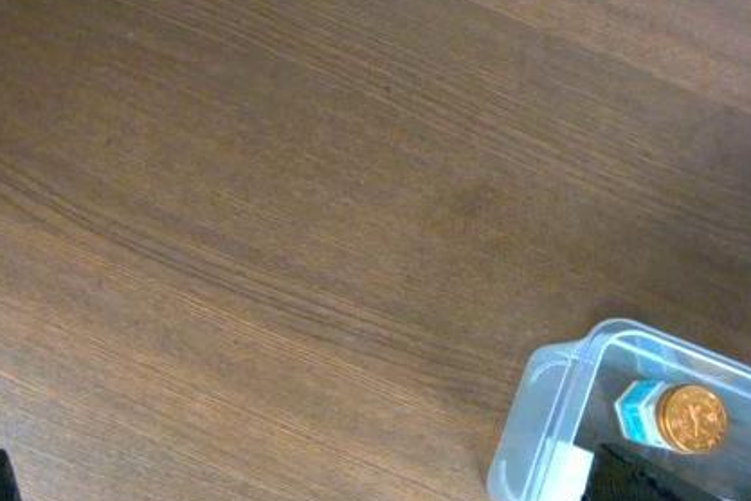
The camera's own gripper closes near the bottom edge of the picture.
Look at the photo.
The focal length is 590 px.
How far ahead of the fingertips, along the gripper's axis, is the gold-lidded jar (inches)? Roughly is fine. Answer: 8
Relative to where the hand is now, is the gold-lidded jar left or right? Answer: right
